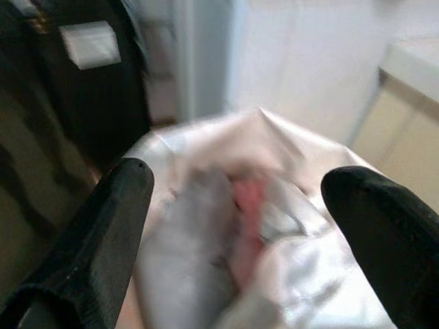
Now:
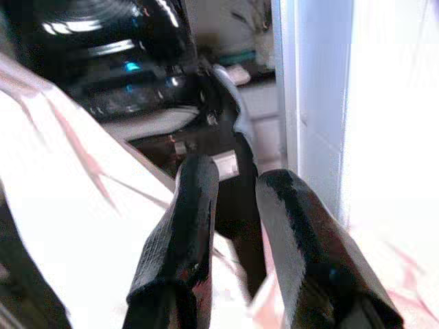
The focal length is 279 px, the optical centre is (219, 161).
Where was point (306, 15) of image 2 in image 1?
out of view
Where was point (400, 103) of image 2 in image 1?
out of view
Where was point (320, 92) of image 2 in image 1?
out of view
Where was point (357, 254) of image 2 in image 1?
on the gripper
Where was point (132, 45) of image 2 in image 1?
out of view
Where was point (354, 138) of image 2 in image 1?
out of view
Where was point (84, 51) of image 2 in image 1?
out of view
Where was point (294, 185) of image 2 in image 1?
on the gripper
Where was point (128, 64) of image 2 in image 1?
out of view
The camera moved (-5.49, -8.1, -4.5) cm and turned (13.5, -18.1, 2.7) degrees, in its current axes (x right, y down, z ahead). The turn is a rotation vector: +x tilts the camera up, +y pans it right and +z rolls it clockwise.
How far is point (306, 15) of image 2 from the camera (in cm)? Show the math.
In image 1: out of view, so can't triangulate
Depth by eye ≈ 33.6 cm
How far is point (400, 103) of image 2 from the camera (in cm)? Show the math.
In image 1: out of view, so can't triangulate
Depth by eye ≈ 28.1 cm
